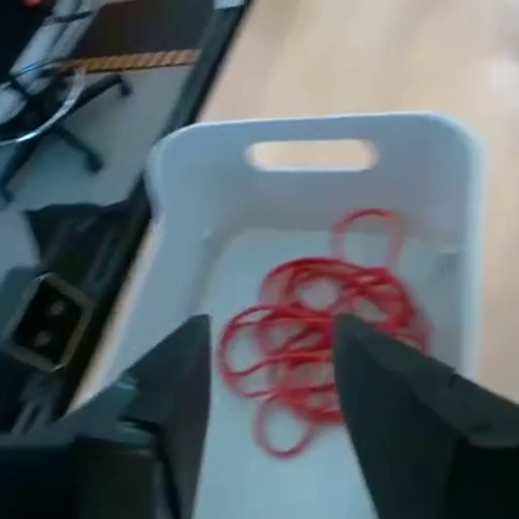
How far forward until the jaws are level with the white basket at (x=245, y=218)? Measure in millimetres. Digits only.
162
